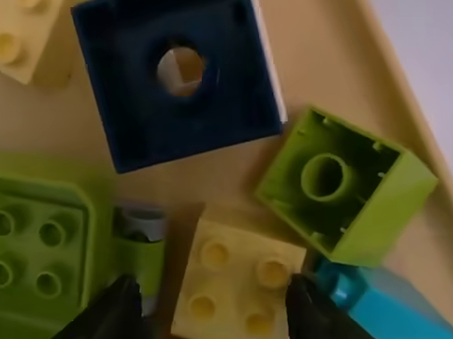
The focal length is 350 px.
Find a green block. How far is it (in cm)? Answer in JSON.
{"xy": [345, 182], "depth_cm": 8.9}
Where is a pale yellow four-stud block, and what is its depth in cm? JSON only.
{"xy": [238, 285], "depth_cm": 10.3}
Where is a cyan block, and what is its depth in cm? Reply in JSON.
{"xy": [398, 316], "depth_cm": 8.6}
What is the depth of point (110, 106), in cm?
6.8
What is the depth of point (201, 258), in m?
0.104
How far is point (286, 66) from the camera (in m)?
0.108
